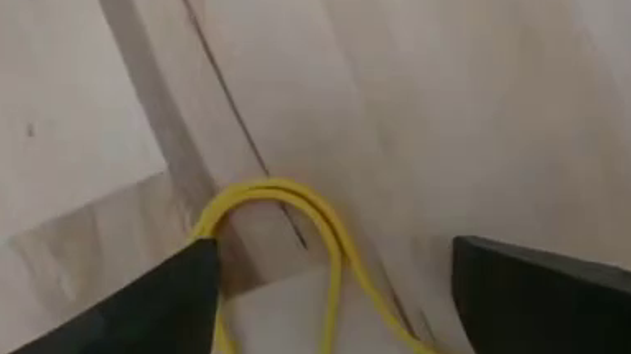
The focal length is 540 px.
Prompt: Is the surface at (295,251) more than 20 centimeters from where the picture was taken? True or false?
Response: False

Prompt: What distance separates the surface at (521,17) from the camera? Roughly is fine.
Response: Roughly 10 centimeters

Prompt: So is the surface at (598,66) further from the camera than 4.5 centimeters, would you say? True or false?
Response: True

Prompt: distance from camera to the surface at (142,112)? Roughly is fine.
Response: Roughly 11 centimeters

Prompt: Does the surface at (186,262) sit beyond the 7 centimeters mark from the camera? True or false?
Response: True

